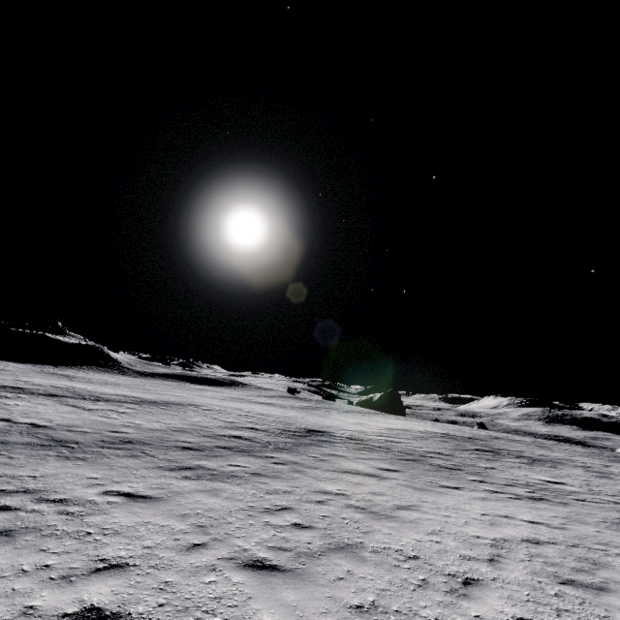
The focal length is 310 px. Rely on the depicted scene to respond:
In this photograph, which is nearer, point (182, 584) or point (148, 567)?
point (182, 584)

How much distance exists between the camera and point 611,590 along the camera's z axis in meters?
5.75

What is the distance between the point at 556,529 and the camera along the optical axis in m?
8.87

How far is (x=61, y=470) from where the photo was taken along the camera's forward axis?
27.9 feet

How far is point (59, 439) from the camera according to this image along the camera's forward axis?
38.3ft

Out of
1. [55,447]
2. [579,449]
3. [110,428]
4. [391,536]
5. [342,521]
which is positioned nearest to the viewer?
[391,536]

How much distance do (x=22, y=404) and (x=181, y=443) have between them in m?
11.3

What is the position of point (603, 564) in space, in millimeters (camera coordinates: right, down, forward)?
(6488, 5630, 6863)

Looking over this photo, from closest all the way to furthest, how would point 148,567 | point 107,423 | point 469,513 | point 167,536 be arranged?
1. point 148,567
2. point 167,536
3. point 469,513
4. point 107,423

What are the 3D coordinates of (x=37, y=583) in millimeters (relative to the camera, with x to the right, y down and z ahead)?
(-3553, 3566, 4039)

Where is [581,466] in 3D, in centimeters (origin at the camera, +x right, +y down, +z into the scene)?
(2096, 1207, 2391)

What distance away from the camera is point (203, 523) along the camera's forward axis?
20.9 ft

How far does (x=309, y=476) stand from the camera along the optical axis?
439 inches

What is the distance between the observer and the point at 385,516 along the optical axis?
8.08 metres

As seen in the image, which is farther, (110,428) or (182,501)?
(110,428)

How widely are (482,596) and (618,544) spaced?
256 inches

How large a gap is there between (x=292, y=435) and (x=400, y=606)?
15.8m

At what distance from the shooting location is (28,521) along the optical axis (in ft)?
18.3

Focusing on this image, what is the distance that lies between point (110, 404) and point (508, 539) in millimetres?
23973

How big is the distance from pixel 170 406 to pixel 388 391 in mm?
56825

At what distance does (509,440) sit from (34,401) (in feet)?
150

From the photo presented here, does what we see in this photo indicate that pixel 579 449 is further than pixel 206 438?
Yes

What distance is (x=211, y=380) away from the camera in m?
69.9
